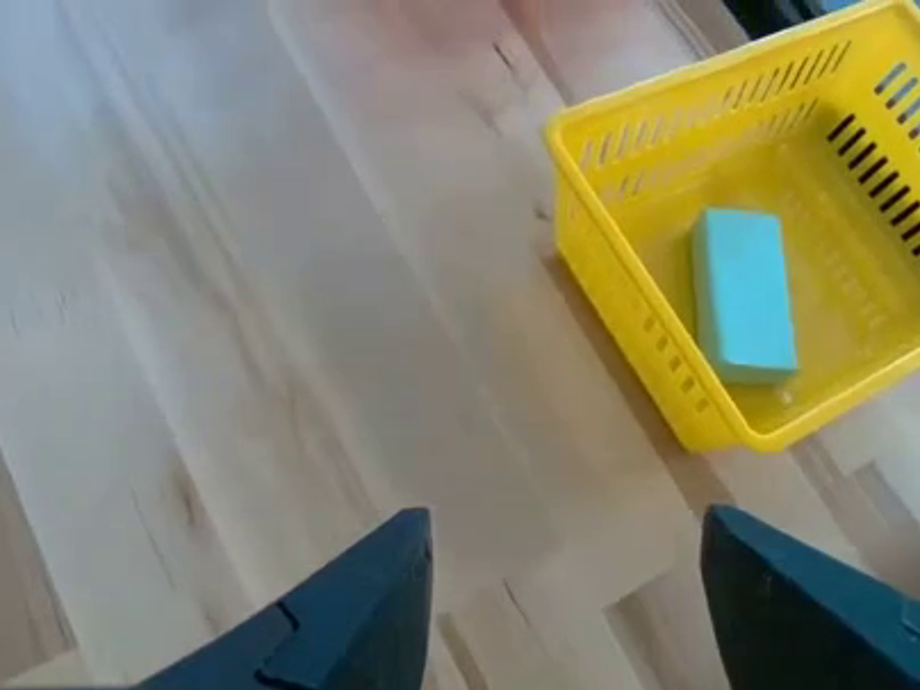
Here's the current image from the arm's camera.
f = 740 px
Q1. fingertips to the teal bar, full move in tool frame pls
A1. Right: 70 mm, up: 6 mm, forward: 156 mm.

